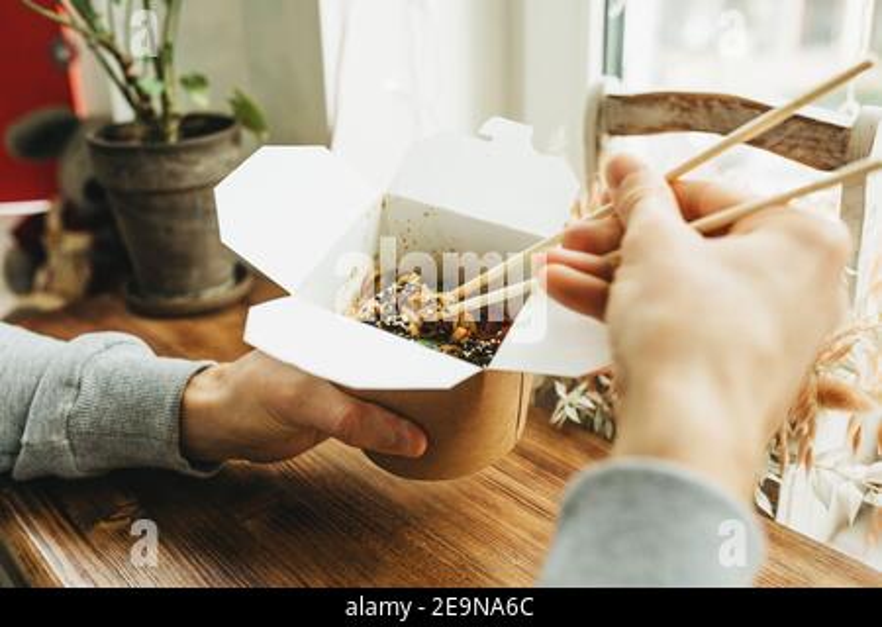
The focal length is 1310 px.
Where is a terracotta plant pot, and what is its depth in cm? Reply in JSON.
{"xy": [173, 214], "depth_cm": 94.4}
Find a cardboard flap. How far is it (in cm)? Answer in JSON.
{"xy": [349, 349], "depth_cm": 59.1}
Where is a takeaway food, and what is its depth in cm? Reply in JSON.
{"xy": [430, 320], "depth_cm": 69.8}
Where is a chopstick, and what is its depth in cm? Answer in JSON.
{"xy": [681, 169], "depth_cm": 59.1}
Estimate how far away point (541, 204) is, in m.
0.705
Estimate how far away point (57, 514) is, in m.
0.703
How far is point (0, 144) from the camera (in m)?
1.223
